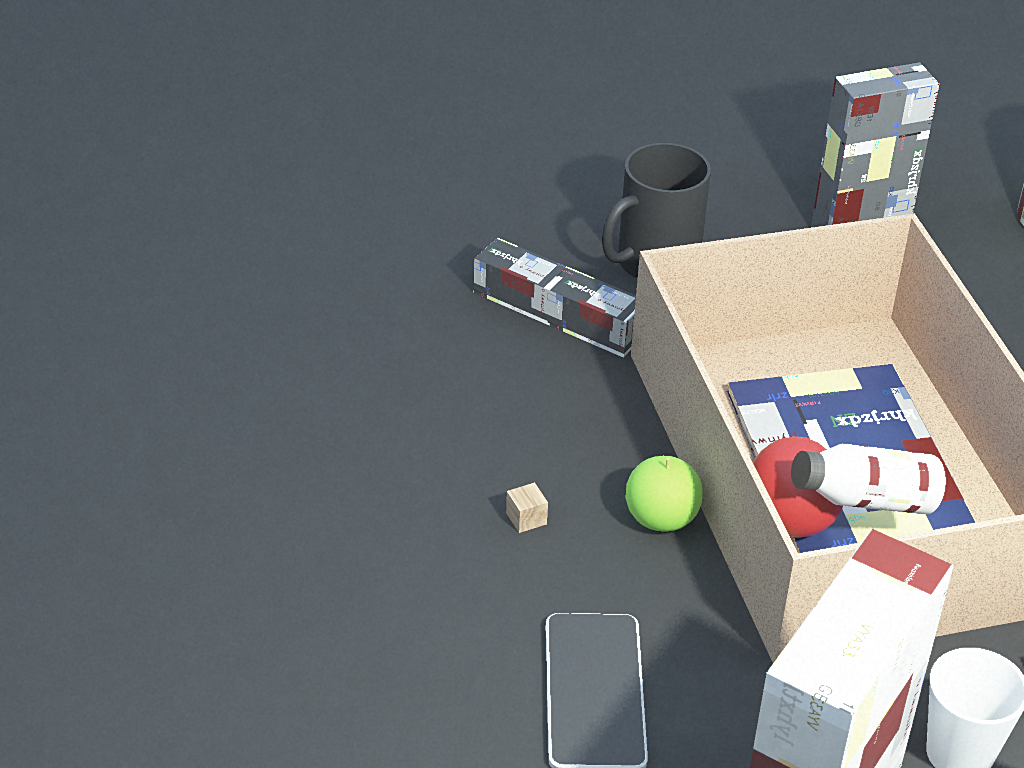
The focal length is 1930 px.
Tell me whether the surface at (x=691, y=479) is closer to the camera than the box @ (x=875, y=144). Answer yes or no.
Yes.
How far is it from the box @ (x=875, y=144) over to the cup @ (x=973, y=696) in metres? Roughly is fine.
0.6 m.
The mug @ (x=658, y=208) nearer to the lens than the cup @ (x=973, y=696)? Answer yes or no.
No.
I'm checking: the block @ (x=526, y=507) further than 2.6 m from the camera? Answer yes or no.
No.
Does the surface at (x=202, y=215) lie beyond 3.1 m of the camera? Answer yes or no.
No.
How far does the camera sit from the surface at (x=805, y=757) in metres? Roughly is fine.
1.2 m.
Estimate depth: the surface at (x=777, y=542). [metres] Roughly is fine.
1.4 m.
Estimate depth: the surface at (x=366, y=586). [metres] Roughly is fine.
1.5 m.
